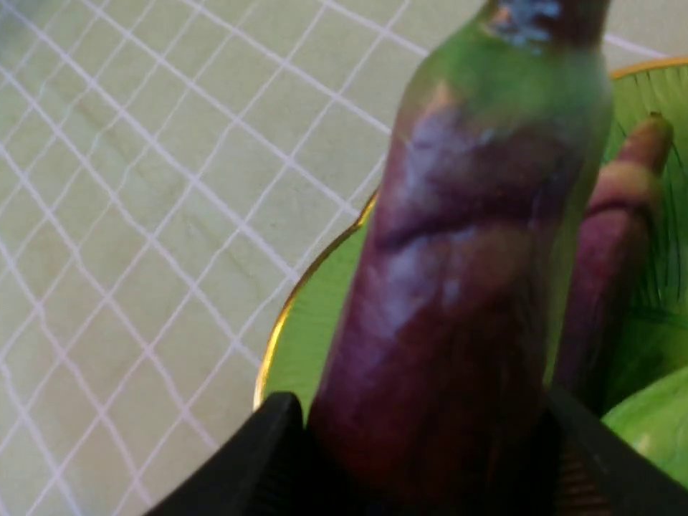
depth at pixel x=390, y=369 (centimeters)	9
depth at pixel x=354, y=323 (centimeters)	9
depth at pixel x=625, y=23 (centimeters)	28
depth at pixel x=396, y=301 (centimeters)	9
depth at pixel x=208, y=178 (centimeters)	38
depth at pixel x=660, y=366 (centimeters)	20
